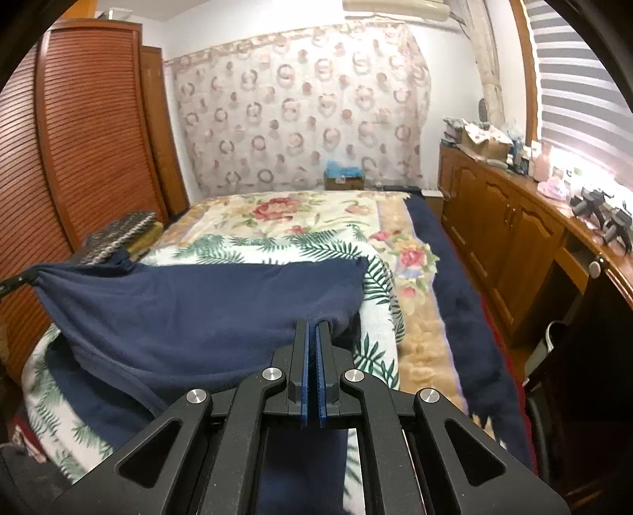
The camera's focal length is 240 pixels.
> I'd like the distance from the camera to the spot at pixel (x=222, y=243).
Around 49 cm.
> Compute the depth of the spot at pixel (x=365, y=139) in camera coordinates.
I'd say 183 cm.
> Which one is less deep in the scene, the spot at pixel (x=157, y=148) or the spot at pixel (x=282, y=136)?
The spot at pixel (x=157, y=148) sits closer.
> In three-dimensional space, how far apart are the spot at pixel (x=222, y=243) and the spot at pixel (x=157, y=148)?
About 122 cm.
> Tell me the distance from the viewpoint to the spot at pixel (x=243, y=86).
Approximately 165 cm.
> From where this photo was taken, how far away is the spot at pixel (x=259, y=118)?
The spot at pixel (x=259, y=118) sits about 183 cm away.
> The spot at pixel (x=243, y=86) from the spot at pixel (x=289, y=103), distance?
Somewhere around 44 cm.
> how far away is the spot at pixel (x=289, y=103) from the camera in this shot
Looks like 173 cm.
